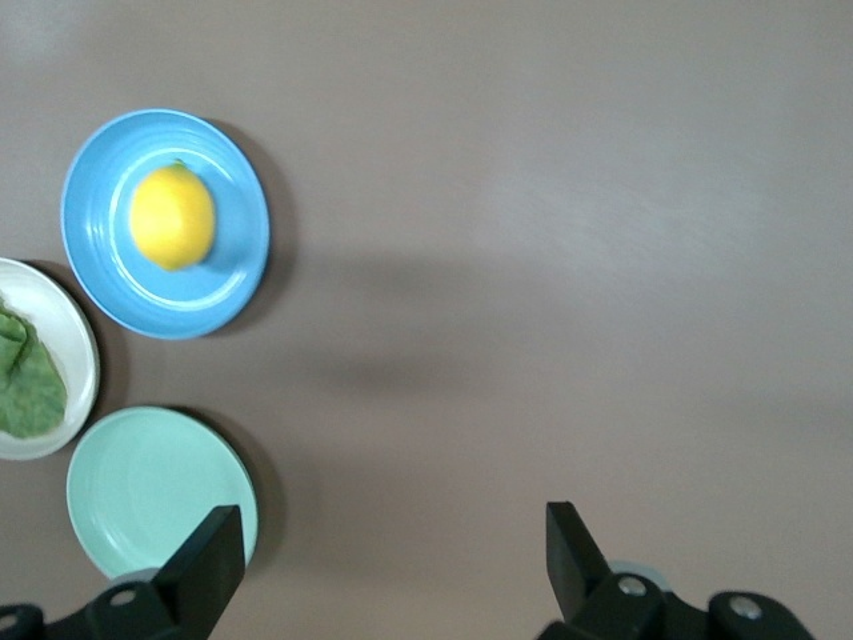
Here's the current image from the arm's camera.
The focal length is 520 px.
Where would the lemon land, bottom or top, once the image is given a quarter-turn clockwise? -> Top
Hit the blue plate at (184, 303) from its left side, as seen in the image: would it move toward the picture's middle? -> Yes
In the camera image, does the lemon fail to be on the gripper's right? -> Yes
